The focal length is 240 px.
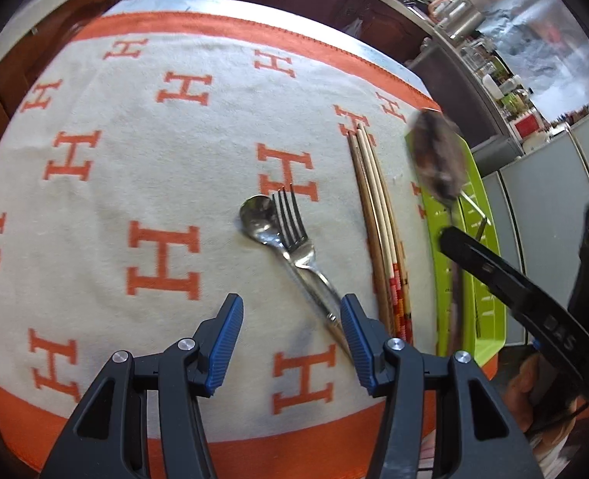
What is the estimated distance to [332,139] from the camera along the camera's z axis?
0.208m

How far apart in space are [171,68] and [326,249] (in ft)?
0.724

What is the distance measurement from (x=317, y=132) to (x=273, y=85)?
0.068m

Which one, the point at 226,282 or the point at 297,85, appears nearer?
the point at 226,282

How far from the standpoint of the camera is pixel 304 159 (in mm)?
187

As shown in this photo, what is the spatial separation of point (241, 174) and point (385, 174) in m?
0.148

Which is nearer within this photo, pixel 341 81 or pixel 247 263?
pixel 247 263

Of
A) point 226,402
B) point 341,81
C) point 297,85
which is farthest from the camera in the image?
point 341,81

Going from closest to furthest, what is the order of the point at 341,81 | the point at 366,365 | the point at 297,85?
the point at 366,365, the point at 297,85, the point at 341,81

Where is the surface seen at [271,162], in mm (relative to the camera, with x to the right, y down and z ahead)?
(-17, -59, 174)

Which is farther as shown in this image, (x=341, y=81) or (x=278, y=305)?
(x=341, y=81)

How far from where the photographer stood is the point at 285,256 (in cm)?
15.8

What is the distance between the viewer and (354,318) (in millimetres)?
98

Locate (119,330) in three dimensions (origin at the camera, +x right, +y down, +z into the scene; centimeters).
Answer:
(-10.3, 5.4, 10.3)

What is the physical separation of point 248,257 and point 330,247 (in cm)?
6.3

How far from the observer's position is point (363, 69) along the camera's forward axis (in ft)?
0.938

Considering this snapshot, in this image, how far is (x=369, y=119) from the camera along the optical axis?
24.4 centimetres

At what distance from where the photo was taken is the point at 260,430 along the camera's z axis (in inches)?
4.64

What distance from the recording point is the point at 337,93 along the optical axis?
23.5cm

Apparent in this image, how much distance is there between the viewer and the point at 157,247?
0.126m

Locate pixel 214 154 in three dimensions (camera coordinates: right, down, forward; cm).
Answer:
(-5.8, -6.1, 15.6)

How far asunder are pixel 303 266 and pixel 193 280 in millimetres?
73
